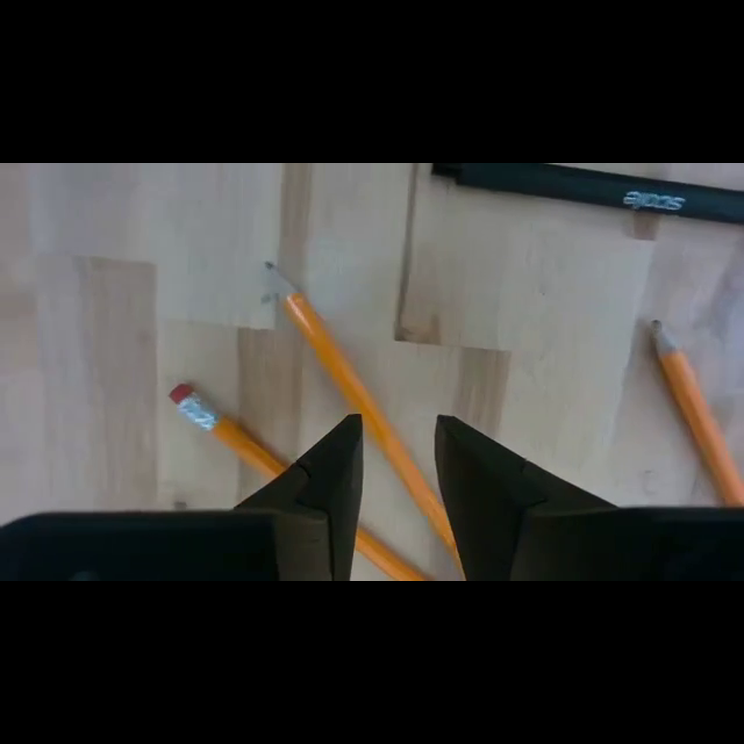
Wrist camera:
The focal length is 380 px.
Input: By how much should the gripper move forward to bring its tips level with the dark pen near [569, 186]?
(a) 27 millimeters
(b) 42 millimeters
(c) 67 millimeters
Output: b
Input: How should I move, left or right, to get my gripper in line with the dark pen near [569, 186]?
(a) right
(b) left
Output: a
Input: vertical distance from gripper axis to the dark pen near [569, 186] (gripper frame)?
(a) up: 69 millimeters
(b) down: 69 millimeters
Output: a
